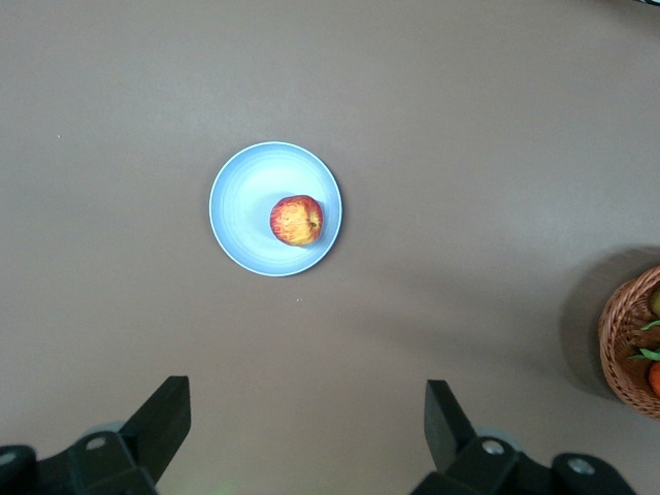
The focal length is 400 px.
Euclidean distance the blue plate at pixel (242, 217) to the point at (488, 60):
0.429 m.
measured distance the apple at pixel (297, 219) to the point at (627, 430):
0.622 m.
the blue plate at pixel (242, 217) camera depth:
0.617 m.
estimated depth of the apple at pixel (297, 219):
0.546 m.
